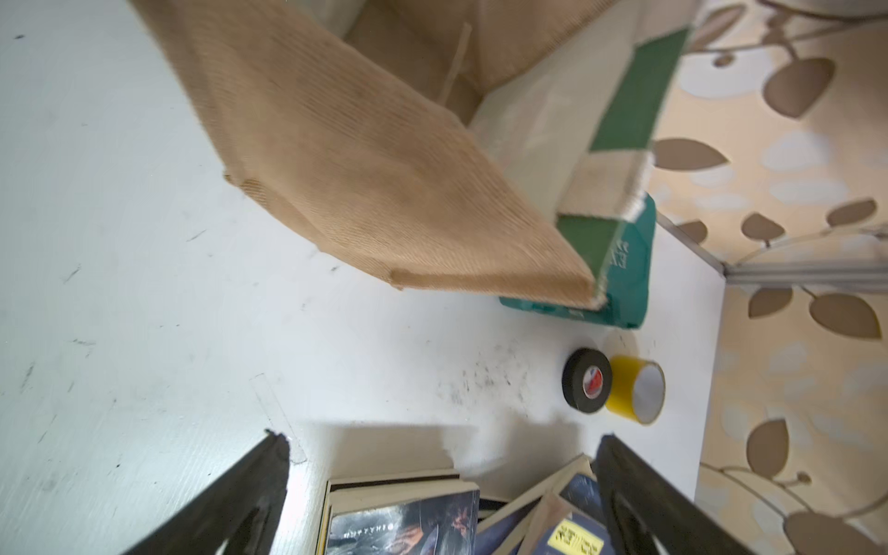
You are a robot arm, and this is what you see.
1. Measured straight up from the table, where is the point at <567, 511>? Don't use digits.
Eight centimetres
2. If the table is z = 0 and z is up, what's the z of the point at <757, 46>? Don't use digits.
Twenty centimetres
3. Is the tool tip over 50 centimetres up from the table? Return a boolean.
False
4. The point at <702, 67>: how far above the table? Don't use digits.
Fifteen centimetres
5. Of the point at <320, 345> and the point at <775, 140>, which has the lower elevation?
The point at <320, 345>
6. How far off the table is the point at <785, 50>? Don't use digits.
Twenty-one centimetres
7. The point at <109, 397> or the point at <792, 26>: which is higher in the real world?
The point at <792, 26>
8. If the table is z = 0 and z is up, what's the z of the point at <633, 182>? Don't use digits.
Twenty-four centimetres
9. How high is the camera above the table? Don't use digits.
Thirty-two centimetres
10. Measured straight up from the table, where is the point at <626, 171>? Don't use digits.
Twenty-three centimetres
